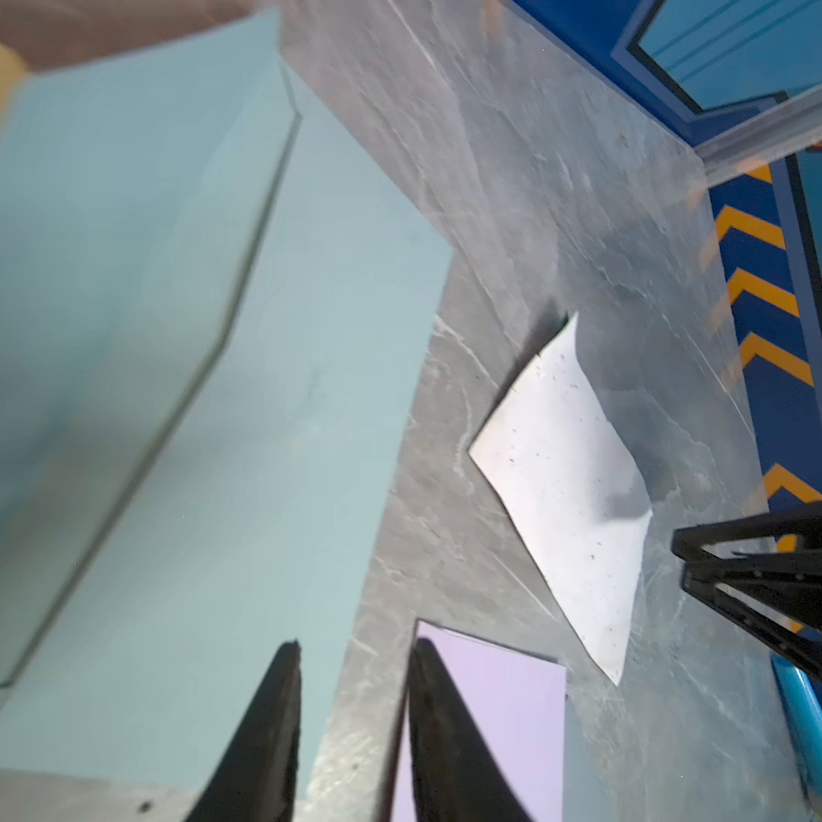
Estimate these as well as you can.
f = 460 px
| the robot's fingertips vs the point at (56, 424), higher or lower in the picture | Lower. |
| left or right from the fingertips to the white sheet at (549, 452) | Right. |
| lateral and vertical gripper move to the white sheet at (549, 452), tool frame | 0.108 metres to the right, 0.053 metres down. |
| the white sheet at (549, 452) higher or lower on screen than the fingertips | Higher. |
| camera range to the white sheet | 0.261 metres. |
